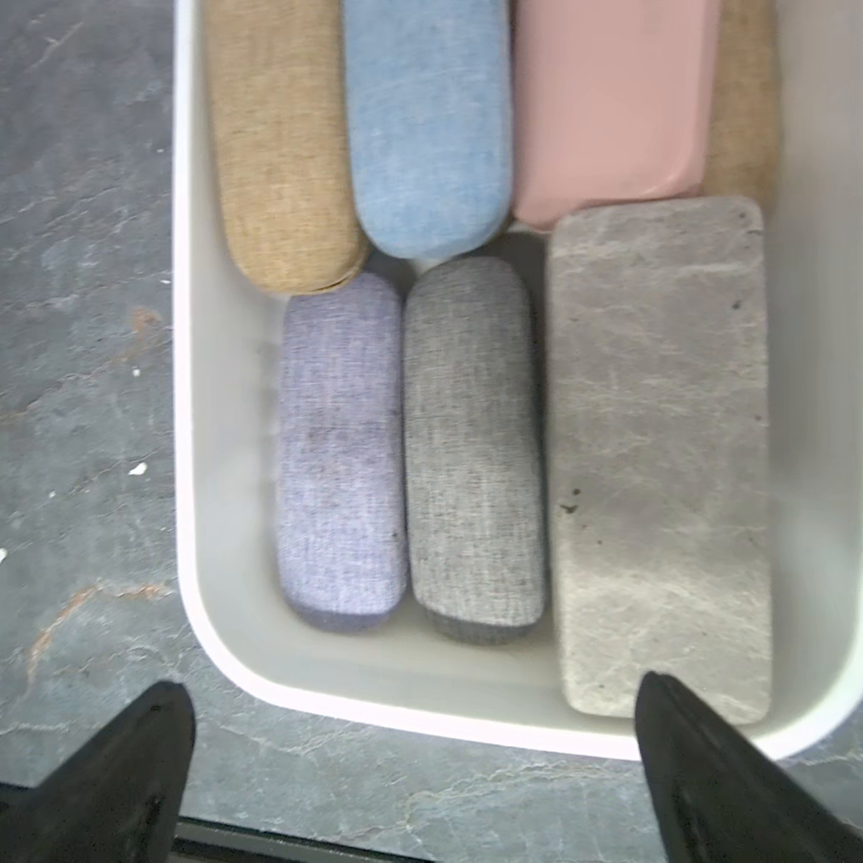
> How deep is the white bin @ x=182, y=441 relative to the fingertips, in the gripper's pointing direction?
Approximately 11.5cm
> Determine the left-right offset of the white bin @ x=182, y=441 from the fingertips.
Left by 9.8cm
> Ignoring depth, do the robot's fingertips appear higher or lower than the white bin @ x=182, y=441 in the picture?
Lower
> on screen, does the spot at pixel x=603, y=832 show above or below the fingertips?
Below
